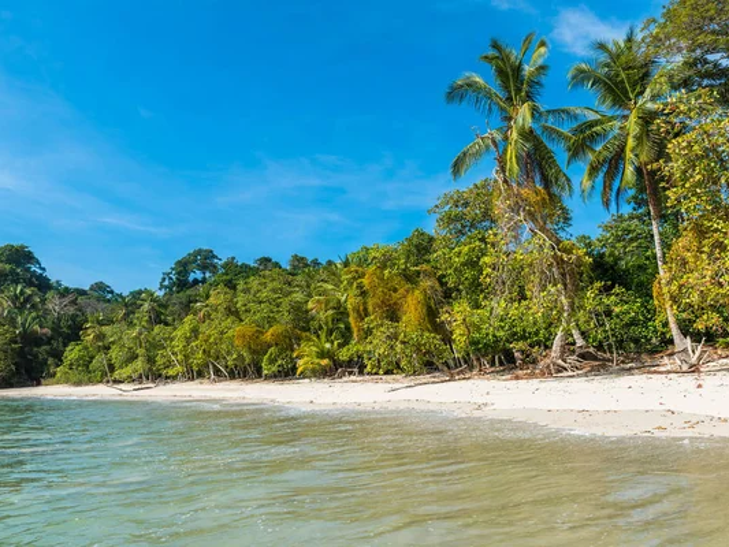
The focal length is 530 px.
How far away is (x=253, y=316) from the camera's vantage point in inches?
1477

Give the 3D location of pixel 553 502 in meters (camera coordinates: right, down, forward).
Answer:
(1.55, 1.88, 4.37)

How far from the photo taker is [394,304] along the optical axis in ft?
79.9

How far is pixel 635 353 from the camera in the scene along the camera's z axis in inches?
799

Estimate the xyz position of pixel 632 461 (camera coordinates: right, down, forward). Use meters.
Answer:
(2.86, 2.01, 5.68)

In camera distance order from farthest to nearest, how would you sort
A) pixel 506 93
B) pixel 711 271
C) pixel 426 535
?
1. pixel 506 93
2. pixel 711 271
3. pixel 426 535

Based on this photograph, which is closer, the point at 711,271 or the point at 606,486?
the point at 606,486

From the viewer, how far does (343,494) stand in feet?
17.2

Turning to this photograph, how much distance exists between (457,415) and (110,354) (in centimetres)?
4715

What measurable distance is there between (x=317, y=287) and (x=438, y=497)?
1149 inches

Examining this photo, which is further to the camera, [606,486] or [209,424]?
[209,424]

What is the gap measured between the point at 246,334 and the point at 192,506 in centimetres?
2983

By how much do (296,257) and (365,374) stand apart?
35023mm

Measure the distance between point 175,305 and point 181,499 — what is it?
56318 mm

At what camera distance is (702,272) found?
451 inches

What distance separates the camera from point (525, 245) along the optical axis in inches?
665

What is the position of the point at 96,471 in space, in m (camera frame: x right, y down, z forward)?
(-3.94, 2.91, 7.82)

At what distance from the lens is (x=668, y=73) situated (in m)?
17.2

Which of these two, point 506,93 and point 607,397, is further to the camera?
point 506,93

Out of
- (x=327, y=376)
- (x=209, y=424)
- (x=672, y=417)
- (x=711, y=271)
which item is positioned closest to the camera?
(x=672, y=417)

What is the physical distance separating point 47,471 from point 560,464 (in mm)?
7445

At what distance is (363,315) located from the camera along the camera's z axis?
86.4 ft

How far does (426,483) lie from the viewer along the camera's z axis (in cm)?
544
